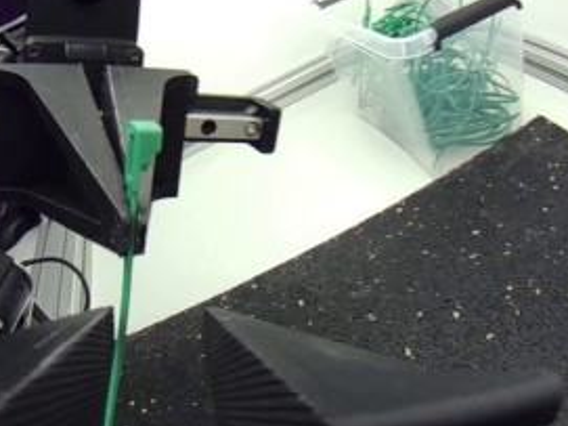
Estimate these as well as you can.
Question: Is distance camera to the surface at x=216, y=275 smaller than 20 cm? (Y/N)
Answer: N.

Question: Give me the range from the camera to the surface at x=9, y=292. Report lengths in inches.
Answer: I'd say 14.7 in.

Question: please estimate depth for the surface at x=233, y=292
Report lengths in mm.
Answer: Depth: 474 mm.

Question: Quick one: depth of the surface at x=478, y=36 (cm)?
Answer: Estimated at 43.3 cm.

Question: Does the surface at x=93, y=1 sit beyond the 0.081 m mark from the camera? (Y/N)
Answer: Y.

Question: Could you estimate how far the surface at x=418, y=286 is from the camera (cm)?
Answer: Roughly 40.4 cm.

